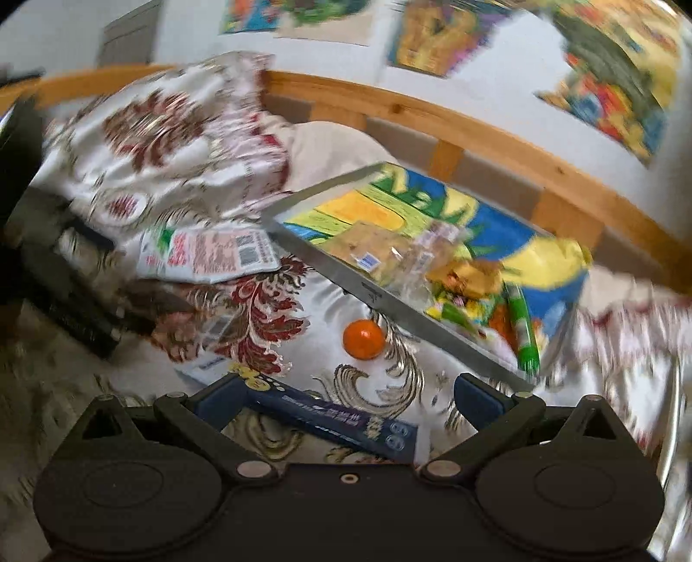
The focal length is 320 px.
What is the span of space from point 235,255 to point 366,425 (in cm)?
22.8

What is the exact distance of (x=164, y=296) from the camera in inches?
10.01

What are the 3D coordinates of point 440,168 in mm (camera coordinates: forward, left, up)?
(486, -148, 213)

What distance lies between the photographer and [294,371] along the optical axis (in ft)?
0.770

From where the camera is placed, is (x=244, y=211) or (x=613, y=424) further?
(x=244, y=211)

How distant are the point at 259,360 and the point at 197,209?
0.791 ft

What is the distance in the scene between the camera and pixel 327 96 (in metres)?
0.528

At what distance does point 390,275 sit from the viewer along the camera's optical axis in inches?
12.30

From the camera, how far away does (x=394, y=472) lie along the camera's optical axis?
56 mm

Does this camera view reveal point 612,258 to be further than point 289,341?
Yes

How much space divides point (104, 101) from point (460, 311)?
548 mm

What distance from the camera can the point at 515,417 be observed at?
75mm

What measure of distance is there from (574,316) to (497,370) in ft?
0.421

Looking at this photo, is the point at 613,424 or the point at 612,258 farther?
the point at 612,258

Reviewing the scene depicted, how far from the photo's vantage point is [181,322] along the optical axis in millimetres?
245

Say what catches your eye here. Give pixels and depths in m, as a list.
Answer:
- orange (363, 340): 0.254 m
- blue sachet (337, 417): 0.189 m

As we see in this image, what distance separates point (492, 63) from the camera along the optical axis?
409mm

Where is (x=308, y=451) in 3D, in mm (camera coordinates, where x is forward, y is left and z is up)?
(161, 23, -83)
